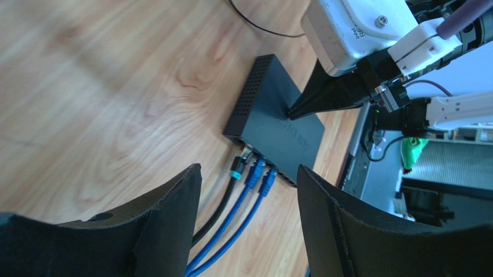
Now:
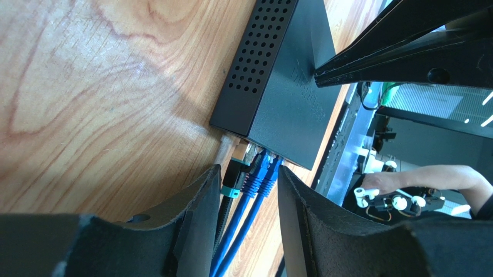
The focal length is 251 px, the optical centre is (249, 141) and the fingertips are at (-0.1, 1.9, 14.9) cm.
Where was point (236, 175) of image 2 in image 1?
[237, 164]
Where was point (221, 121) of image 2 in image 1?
[228, 131]
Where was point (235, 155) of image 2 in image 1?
[238, 154]
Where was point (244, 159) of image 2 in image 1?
[242, 155]
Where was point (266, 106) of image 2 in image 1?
[254, 125]
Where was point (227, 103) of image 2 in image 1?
[231, 122]
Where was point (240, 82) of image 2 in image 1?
[238, 112]
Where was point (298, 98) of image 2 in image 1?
[279, 126]
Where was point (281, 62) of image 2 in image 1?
[260, 103]
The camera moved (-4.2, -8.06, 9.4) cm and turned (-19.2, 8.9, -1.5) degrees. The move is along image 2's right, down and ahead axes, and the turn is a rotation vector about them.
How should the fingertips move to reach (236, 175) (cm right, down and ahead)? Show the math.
Same point in image 1: (237, 164)
Lens distortion: small
Corrected for the turn = (237, 164) rotated by (19.2, -8.9, 1.5) degrees = (197, 77)
Parallax in y = 77 − 175 = -98 px
Pixels from centre = 77 − 141 = -64 px
Depth = (focal length × move down − pixels from centre × move ahead) ÷ parallax = (251 × (-8.06) − (-64) × 9.4) ÷ (-98) = (-2023.06 − (-601.6)) ÷ (-98) = -1421.46 ÷ (-98) = 14.5 cm
Right of the camera = (x − centre x) × depth ÷ focal length = (236 − 249) × 14.5 ÷ 251 = -0.8 cm
Down from the camera = (y − centre y) × depth ÷ focal length = (175 − 141) × 14.5 ÷ 251 = 2.0 cm
From the fingertips = (right, down, depth) − fingertips = (-0.8, 2.0, 14.5) − (-0.1, 1.9, 14.9) = (-0.7, 0.1, -0.4) cm
If I closed now, would that point be between the fingertips? yes
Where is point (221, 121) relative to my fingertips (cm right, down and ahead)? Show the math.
Same point in image 1: (228, 131)
Lens distortion: small
Corrected for the turn = (228, 131) rotated by (19.2, -8.9, 1.5) degrees = (186, 39)
Parallax in y = 39 − 121 = -82 px
Pixels from centre = 39 − 141 = -102 px
Depth = (focal length × move down − pixels from centre × move ahead) ÷ parallax = (251 × (-8.06) − (-102) × 9.4) ÷ (-82) = (-2023.06 − (-958.8)) ÷ (-82) = -1064.26 ÷ (-82) = 13.0 cm
Right of the camera = (x − centre x) × depth ÷ focal length = (221 − 249) × 13.0 ÷ 251 = -1.5 cm
Down from the camera = (y − centre y) × depth ÷ focal length = (121 − 141) × 13.0 ÷ 251 = -1.0 cm
From the fingertips = (right, down, depth) − fingertips = (-1.5, -1.0, 13.0) − (-0.1, 1.9, 14.9) = (-1.4, -2.9, -1.9) cm
If I closed now, would that point be between the fingertips? no
